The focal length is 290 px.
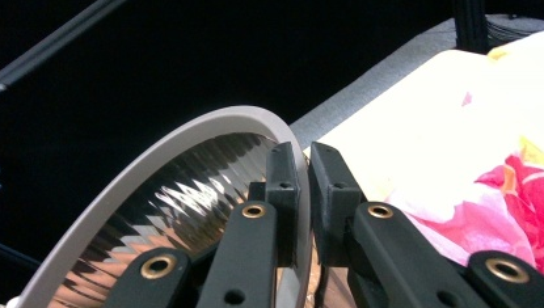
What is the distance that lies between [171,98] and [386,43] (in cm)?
106.2

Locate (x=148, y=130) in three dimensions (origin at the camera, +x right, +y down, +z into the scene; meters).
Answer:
(-0.486, -0.093, 1.123)

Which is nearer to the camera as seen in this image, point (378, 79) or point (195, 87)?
point (195, 87)

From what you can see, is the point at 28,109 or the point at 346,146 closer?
the point at 346,146

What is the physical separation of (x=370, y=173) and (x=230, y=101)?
0.880 meters

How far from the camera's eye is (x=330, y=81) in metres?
1.404

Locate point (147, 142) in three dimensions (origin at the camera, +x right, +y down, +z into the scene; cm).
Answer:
(-50.0, -4.7, 114.3)

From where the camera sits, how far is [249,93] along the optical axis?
1240mm

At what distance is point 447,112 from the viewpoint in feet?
1.463

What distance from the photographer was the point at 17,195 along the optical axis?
1058 millimetres

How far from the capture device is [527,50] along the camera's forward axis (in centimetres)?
15.4

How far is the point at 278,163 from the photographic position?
94 mm

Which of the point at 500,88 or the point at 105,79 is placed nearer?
the point at 500,88

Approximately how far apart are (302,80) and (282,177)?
1300 mm

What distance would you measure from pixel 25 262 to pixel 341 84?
5.148 ft

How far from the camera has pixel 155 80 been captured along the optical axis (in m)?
1.032

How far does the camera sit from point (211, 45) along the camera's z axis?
1058 millimetres
